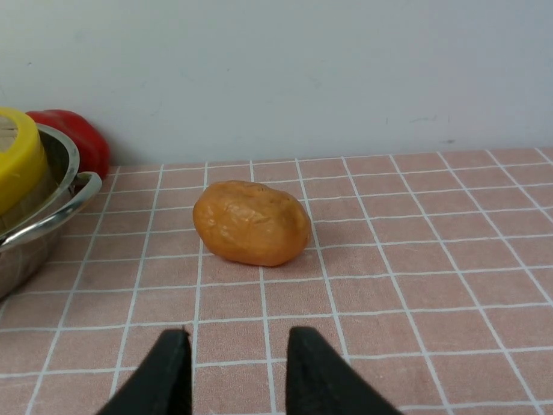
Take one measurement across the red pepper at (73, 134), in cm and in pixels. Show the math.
True size ≈ 8.1 cm
Endpoints: (50, 110), (108, 171)
Size in the image = √((108 - 50)² + (171 - 110)²) = 84 px
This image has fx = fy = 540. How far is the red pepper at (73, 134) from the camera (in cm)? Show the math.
Depth = focal length · true size / size in the image = 540 · 8.1 / 84 = 52.1 cm
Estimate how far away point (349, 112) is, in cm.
54.7
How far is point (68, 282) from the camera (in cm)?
42.4
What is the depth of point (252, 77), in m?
0.53
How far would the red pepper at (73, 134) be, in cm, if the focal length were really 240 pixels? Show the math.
Depth = focal length · true size / size in the image = 240 · 8.1 / 84 = 23.1 cm
